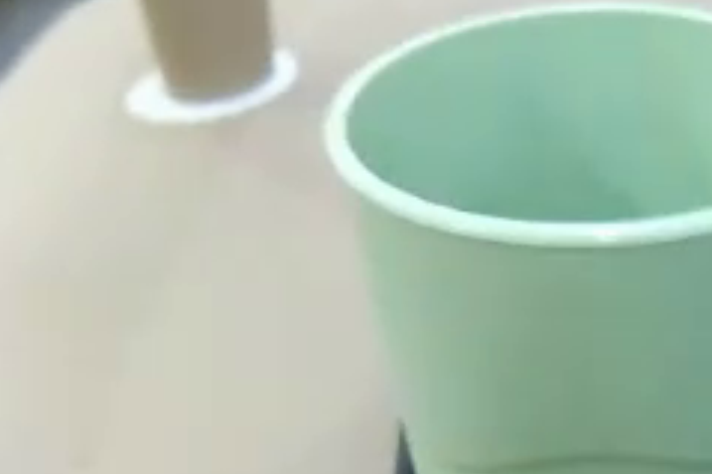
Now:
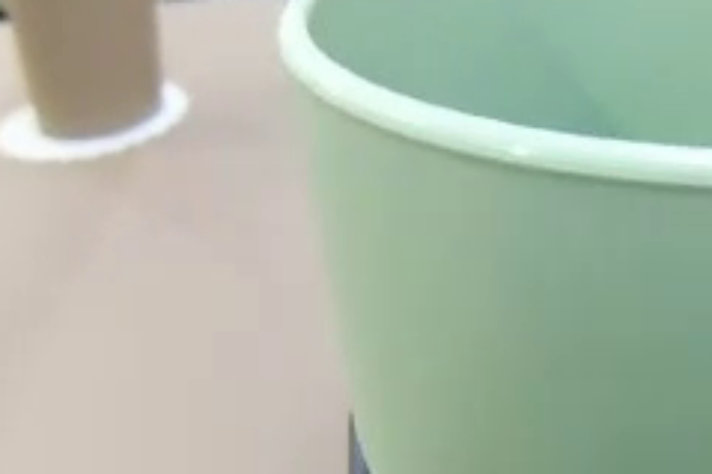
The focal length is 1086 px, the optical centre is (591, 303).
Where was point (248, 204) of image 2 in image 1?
hidden
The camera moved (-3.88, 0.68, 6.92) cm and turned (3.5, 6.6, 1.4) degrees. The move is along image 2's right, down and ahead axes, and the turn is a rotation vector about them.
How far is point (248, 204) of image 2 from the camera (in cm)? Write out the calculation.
In image 1: hidden, so can't triangulate
Depth by eye ≈ 41.7 cm
